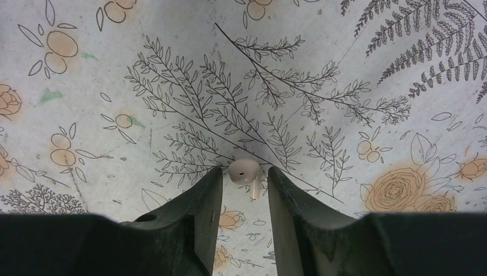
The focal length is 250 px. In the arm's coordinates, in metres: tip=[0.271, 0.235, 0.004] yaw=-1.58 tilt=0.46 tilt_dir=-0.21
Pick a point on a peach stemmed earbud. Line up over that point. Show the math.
Peach stemmed earbud: at (244, 168)
Where the gripper would land: (244, 171)
Offset right in the image ≈ 0.000 m
Offset up in the image ≈ 0.002 m
Image right, in the arm's axes = (cos(yaw), sin(yaw)) = (cos(-1.58), sin(-1.58)) = (-0.009, -1.000)
Image up, in the arm's axes = (-sin(yaw), cos(yaw)) = (1.000, -0.009)
Move = offset right * image right + offset up * image up = 0.000 * (-0.009, -1.000) + 0.002 * (1.000, -0.009) = (0.002, 0.000) m
Goal = tip + move = (0.271, 0.235) + (0.002, 0.000) = (0.273, 0.235) m
Length of the move = sqrt(0.002^2 + 0.000^2) = 0.002 m
Already lined up (within 0.02 m)? 0.002 < 0.02, so yes
